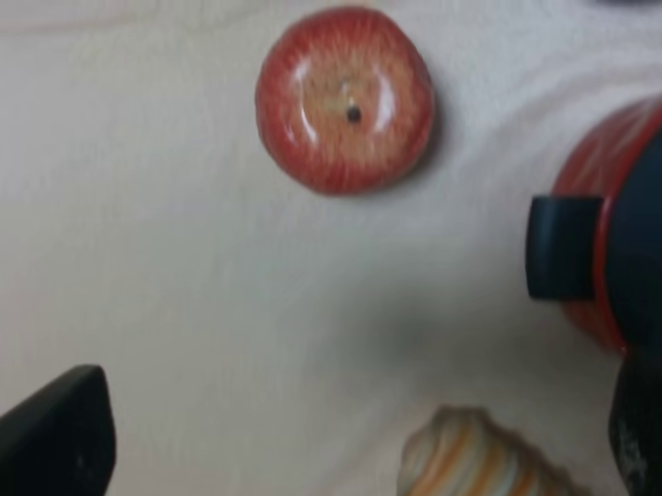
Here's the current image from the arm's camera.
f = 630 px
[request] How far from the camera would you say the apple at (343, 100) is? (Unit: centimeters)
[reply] 24.6 centimeters
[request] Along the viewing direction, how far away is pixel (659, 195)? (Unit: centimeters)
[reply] 24.5 centimeters
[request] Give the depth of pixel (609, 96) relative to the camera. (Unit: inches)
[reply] 12.8 inches
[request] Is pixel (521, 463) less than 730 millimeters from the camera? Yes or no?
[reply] yes
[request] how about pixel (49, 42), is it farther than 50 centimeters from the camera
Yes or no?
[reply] no
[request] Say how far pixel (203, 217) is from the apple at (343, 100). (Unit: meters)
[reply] 0.112 meters
